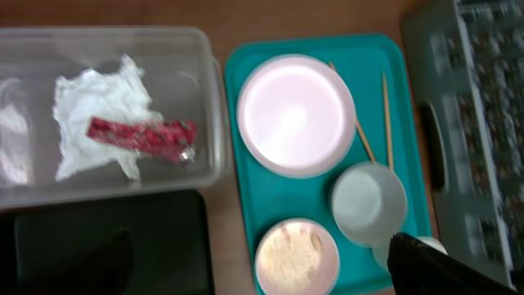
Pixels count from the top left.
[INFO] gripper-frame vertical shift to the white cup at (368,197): down 0.19 m
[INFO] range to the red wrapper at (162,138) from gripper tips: 0.30 m
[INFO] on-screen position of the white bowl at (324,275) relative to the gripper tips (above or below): below
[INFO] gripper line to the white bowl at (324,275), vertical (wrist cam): down 0.28 m
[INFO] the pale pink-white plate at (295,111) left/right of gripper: right
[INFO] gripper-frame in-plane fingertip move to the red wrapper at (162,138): left 0.13 m, then down 0.07 m
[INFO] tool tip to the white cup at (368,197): 0.39 m
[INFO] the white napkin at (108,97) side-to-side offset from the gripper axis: left 0.21 m
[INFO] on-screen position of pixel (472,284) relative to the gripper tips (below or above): below
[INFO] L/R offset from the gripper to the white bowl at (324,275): right 0.09 m
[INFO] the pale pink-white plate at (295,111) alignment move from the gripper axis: right 0.05 m, then down 0.06 m
